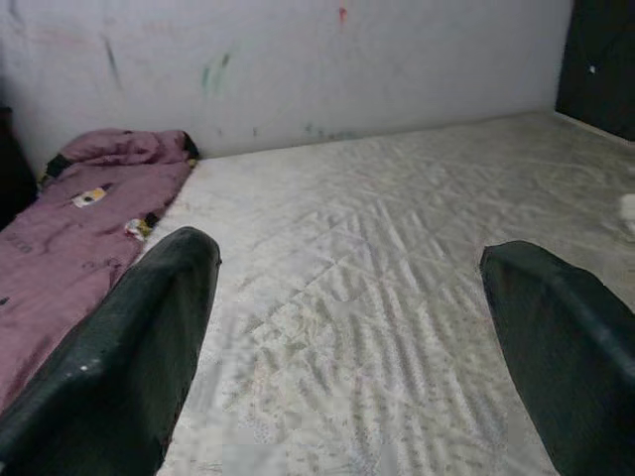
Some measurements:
- If I'm looking through this camera, how far away is the surface at (368, 392)?
- approx. 53.6 cm
- The surface at (475, 440) to the surface at (501, 167), how far?
- approx. 80.8 cm
- What's the straight distance from the surface at (581, 17) over to the surface at (377, 443)?
- approx. 137.4 cm
